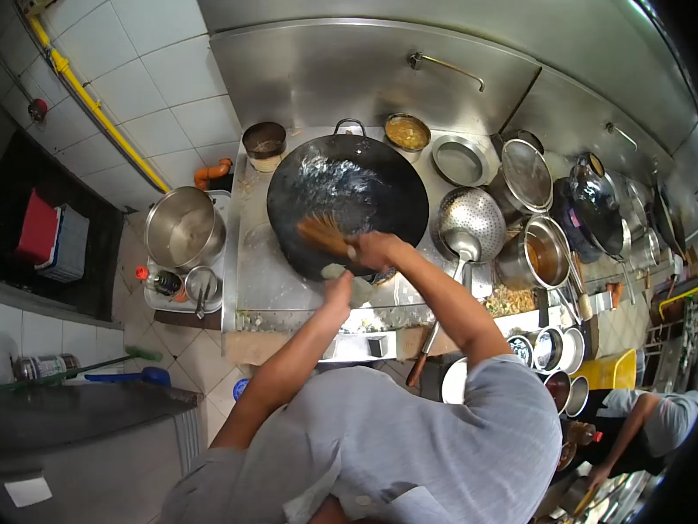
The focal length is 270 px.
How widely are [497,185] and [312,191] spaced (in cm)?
64.0

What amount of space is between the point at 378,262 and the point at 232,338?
1.622ft

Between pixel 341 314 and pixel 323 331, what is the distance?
57 mm

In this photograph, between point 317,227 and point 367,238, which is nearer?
point 367,238

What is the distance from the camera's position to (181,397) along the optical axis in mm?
1183

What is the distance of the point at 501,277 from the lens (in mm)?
842

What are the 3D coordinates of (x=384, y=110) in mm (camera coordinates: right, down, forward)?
(171, -653, 1027)

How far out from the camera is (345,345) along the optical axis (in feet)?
2.427

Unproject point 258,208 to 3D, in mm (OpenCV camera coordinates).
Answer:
(-307, -180, 864)

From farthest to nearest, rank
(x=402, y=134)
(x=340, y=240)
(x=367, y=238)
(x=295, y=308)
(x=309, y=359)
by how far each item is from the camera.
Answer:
(x=402, y=134)
(x=295, y=308)
(x=340, y=240)
(x=367, y=238)
(x=309, y=359)

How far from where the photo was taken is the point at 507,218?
799 mm

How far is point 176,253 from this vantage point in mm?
842

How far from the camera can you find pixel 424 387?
1006 mm

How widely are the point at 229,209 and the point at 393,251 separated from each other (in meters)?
0.624

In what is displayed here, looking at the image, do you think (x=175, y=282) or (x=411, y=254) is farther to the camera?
(x=175, y=282)

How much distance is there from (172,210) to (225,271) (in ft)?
0.967

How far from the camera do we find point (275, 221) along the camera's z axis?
685 millimetres

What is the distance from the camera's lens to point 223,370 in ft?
4.364

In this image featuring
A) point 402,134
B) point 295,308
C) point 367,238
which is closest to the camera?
point 367,238

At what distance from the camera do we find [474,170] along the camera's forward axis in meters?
0.969

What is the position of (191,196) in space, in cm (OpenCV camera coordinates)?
(-52.7, -22.0, 77.5)

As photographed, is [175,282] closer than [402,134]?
Yes

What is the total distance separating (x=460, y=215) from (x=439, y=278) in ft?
1.614
